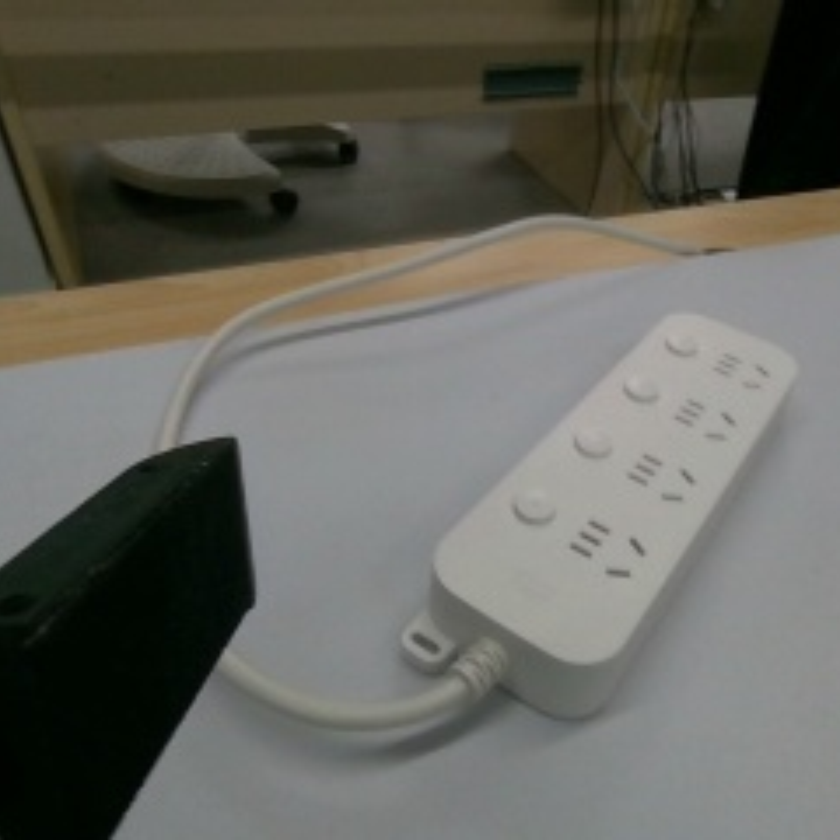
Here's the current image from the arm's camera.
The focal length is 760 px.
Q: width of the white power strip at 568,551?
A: ~2.7 inches
